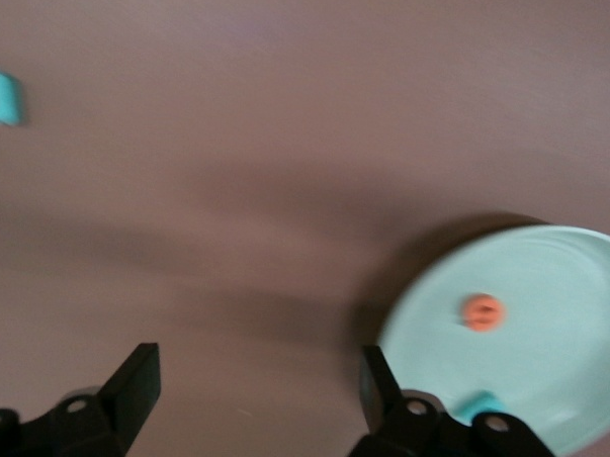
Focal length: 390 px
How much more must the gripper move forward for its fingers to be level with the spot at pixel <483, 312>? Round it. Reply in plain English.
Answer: Projected onto the approach axis, the distance from the fingertips to the spot at pixel <483, 312> comes to 10 cm.
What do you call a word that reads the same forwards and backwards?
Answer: A palindrome
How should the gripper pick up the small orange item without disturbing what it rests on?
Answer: Pinch it gently from above
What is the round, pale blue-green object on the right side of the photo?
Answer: It is a plate.
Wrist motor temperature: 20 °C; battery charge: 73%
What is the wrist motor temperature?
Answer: The wrist motor temperature is 20 °C.
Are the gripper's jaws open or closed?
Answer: Open
